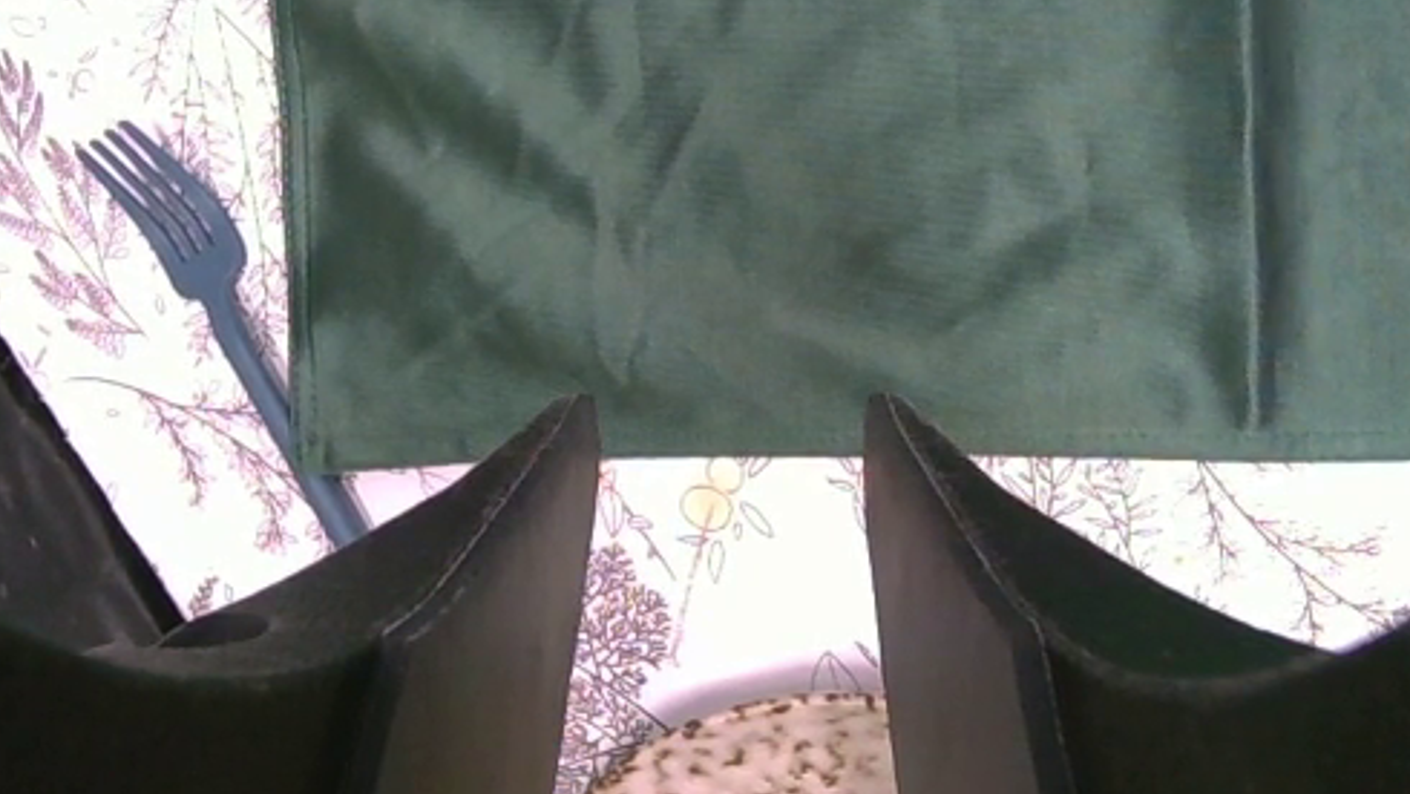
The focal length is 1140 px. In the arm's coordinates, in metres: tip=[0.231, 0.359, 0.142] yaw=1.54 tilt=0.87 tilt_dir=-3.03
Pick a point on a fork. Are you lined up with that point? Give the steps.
Fork: at (182, 220)
Spot straight below the gripper: (819, 351)
Error right in the image ≈ -0.168 m
Error up in the image ≈ 0.032 m
Image right, in the arm's axes = (cos(yaw), sin(yaw)) = (cos(1.54), sin(1.54)) = (0.031, 1.000)
Image up, in the arm's axes = (-sin(yaw), cos(yaw)) = (-1.000, 0.031)
Move = error right × image right + error up × image up = -0.168 × (0.031, 1.000) + 0.032 × (-1.000, 0.031) = (-0.037, -0.167) m
Target = tip + move = (0.231, 0.359) + (-0.037, -0.167) = (0.194, 0.192) m
Length of the move = √((-0.037)² + (-0.167)²) = 0.171 m
Lined up (within 0.02 m)? 0.171 ≥ 0.02, so no
